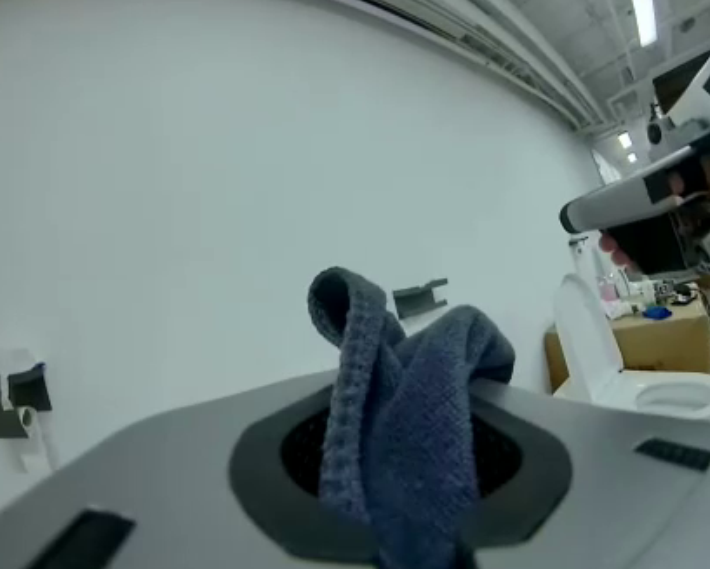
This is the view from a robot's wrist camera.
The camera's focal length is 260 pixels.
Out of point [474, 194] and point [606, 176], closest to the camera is point [474, 194].
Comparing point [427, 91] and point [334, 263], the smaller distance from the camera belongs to point [334, 263].
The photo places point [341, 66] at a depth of 87.2cm.
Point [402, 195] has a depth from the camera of 91.0cm.
